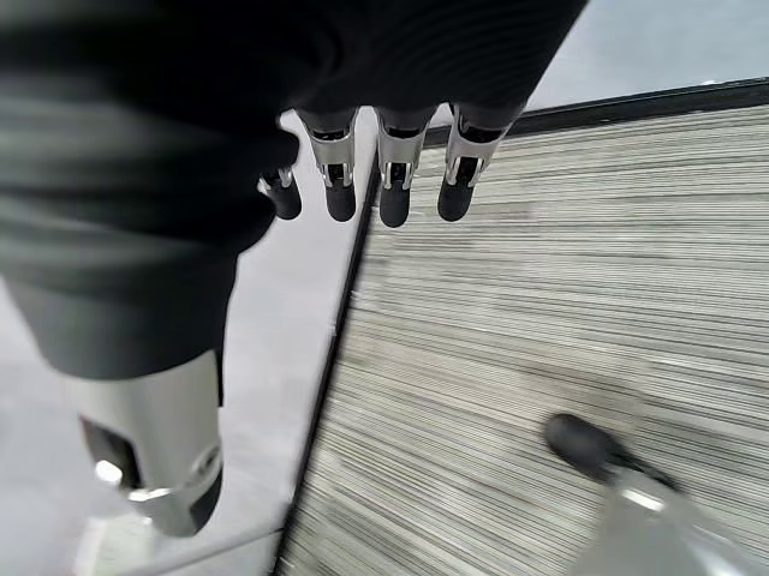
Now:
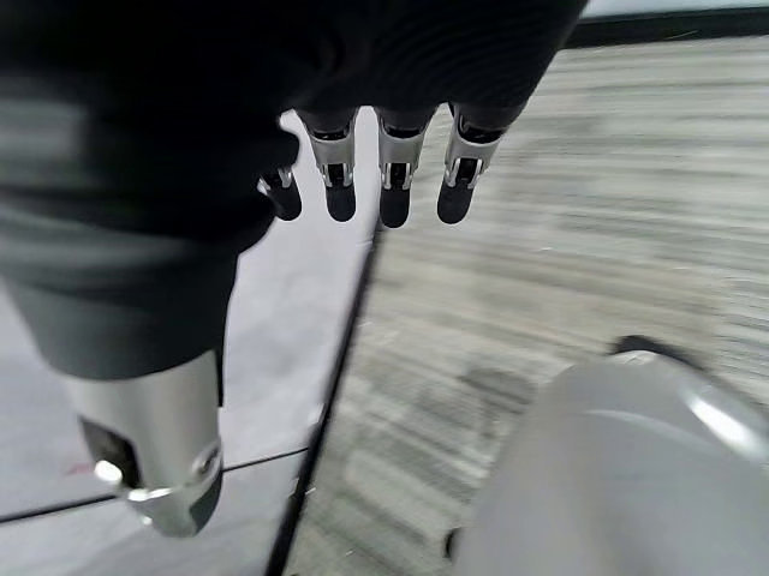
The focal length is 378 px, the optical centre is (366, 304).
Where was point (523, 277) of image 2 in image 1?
[465, 357]
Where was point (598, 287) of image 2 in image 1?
[532, 367]
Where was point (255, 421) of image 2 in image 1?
[223, 507]
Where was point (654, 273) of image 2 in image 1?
[580, 354]
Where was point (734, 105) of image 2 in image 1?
[648, 188]
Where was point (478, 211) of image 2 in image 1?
[425, 293]
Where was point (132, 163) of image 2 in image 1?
on the gripper
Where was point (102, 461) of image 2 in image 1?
on the gripper
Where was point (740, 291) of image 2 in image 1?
[662, 373]
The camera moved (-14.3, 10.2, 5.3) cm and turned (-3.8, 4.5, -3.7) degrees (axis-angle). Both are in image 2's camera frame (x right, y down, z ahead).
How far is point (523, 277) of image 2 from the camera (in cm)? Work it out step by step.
Same point in image 1: (465, 357)
Lens distortion: small
With the camera's turn undone = (465, 357) rotated by (3.8, -4.5, 3.7) degrees = (431, 336)
Disparity in x = 431 - 523 = -92 px
Pixels from centre = 431 - 366 = 65 px
Depth = (focal length × move right - pixels from centre × move ahead) / disparity = (378 × (-14.3) - 65 × 5.3) / (-92) = (-5405.4 - 344.5) / (-92) = -5749.9 / (-92) = 62.5 cm
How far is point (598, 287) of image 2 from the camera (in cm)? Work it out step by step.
Same point in image 1: (532, 367)
Lens distortion: small
With the camera's turn undone = (532, 367) rotated by (3.8, -4.5, 3.7) degrees = (493, 349)
Disparity in x = 493 - 598 = -105 px
Pixels from centre = 493 - 366 = 127 px
Depth = (focal length × move right - pixels from centre × move ahead) / disparity = (378 × (-14.3) - 127 × 5.3) / (-105) = (-5405.4 - 673.1) / (-105) = -6078.5 / (-105) = 57.9 cm
